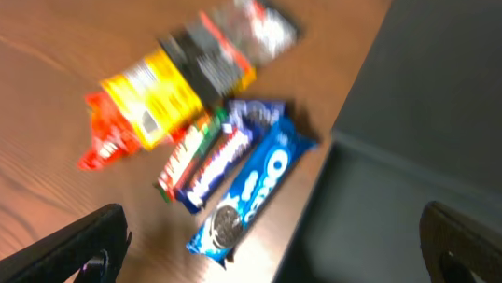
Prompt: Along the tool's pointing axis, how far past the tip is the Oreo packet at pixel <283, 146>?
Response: ~0.217 m.

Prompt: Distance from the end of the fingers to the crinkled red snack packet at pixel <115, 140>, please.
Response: ~0.355 m.

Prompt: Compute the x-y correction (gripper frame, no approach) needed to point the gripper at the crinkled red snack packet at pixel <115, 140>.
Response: Left: 0.200 m, down: 0.120 m.

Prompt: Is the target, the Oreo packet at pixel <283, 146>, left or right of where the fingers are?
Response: Right.

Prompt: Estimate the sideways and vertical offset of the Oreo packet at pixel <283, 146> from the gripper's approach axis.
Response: Right: 0.014 m, down: 0.098 m.

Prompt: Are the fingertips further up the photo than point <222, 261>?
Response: Yes.

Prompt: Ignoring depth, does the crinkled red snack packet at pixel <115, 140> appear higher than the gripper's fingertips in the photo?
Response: Yes.

